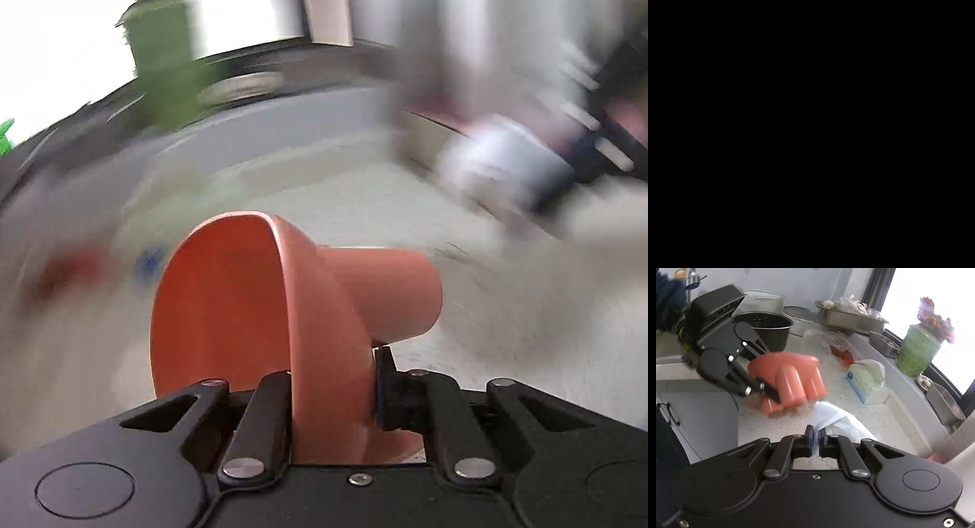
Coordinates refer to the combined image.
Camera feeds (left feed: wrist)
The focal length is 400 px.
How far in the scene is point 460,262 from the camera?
0.948ft

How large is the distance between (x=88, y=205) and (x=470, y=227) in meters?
0.420

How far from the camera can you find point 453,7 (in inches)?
14.37

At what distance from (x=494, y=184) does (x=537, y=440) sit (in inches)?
5.72

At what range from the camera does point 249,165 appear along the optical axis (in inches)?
17.06

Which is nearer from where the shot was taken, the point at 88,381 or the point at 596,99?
the point at 596,99

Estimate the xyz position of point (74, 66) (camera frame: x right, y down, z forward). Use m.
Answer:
(-0.420, -0.318, 0.492)

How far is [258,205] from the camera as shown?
1.337ft

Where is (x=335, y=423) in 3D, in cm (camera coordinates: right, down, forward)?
(0.2, 3.9, 9.2)

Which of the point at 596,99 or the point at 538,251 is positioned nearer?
the point at 596,99

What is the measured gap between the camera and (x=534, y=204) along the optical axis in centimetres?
17.1

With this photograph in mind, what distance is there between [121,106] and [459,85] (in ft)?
1.343

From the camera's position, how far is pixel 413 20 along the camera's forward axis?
394mm

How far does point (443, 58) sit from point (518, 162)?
0.304m

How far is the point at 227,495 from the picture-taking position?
0.181 ft

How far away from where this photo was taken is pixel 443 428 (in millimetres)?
70

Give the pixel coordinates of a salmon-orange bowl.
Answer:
(223, 311)

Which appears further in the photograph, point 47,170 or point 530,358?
point 47,170
